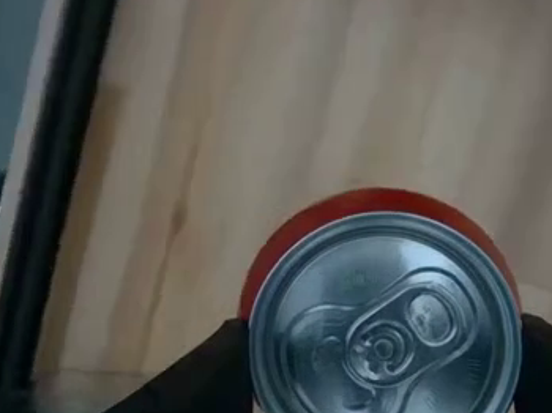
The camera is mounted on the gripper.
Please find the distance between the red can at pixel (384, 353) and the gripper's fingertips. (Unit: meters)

My estimate: 0.012 meters.

